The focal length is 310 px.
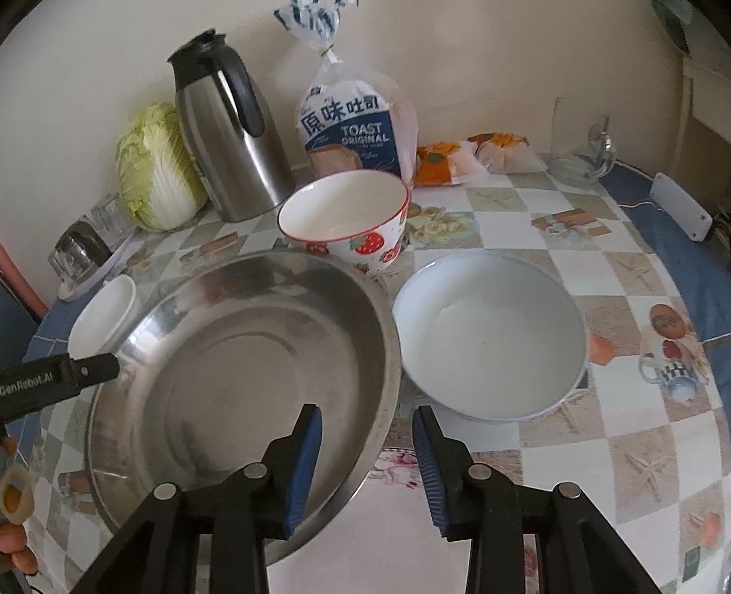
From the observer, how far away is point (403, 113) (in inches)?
12.27

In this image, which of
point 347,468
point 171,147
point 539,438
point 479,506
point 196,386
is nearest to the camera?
point 479,506

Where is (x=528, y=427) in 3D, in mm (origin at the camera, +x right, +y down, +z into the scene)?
(104, 80, 163)

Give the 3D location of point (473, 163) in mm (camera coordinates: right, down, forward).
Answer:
(131, -167, 337)

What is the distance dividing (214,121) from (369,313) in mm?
329

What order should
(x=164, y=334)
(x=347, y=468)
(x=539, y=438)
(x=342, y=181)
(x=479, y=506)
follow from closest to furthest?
(x=479, y=506), (x=347, y=468), (x=539, y=438), (x=164, y=334), (x=342, y=181)

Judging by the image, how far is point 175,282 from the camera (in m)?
0.339

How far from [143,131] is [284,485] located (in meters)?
0.472

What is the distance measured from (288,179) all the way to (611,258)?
422 mm

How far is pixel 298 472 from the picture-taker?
0.076m

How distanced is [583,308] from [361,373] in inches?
7.55

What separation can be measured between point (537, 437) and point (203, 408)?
0.224 metres

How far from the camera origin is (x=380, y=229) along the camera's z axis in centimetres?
22.3

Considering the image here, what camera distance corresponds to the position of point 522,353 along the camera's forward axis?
0.577ft

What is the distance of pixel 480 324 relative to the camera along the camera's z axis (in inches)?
7.68

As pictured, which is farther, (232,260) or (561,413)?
(232,260)

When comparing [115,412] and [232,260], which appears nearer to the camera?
[115,412]

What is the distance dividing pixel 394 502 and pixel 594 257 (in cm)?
28.5

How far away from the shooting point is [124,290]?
0.888ft

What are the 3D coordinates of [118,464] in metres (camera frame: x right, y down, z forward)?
(-0.179, 0.113, 0.143)

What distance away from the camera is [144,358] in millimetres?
207

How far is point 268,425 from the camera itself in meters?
0.168

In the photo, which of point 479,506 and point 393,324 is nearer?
point 479,506
